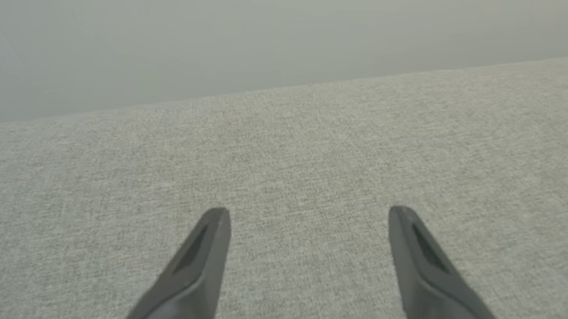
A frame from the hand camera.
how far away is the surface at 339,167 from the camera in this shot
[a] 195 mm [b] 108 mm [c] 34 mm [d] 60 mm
[a]

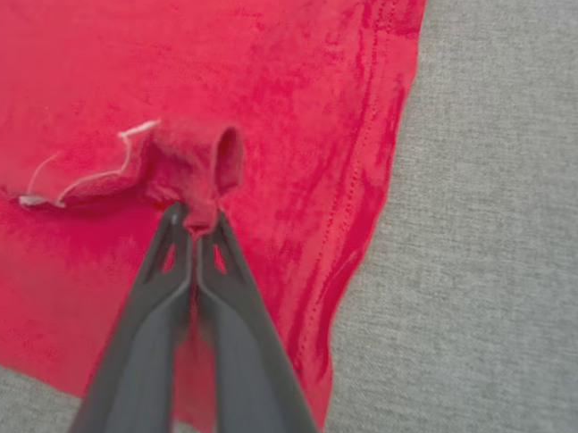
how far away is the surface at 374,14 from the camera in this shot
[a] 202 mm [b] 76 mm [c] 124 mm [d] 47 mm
[a]

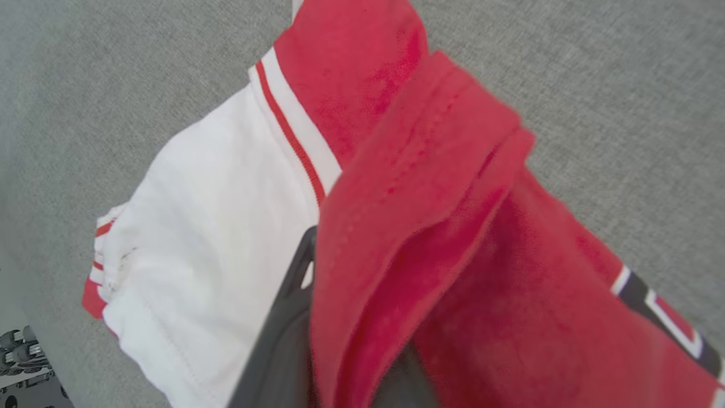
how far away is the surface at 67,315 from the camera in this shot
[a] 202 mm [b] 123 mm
[a]

